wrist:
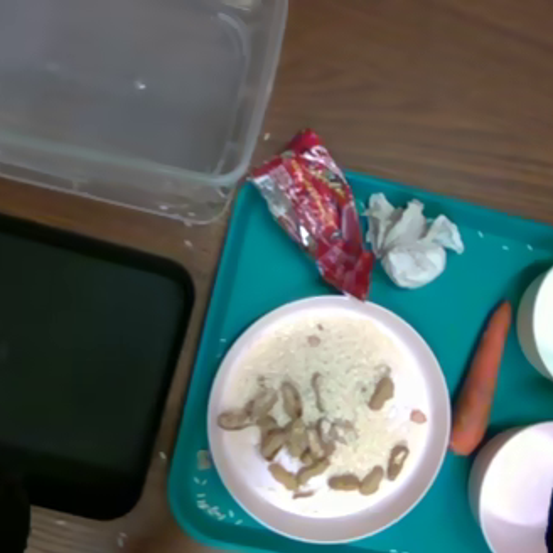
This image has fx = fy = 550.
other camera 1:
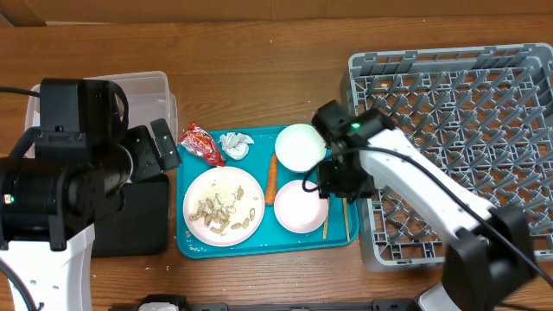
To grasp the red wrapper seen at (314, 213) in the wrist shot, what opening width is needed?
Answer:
56 mm.
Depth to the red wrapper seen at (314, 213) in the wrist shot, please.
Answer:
418 mm.
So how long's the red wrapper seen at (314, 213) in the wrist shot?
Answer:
116 mm.
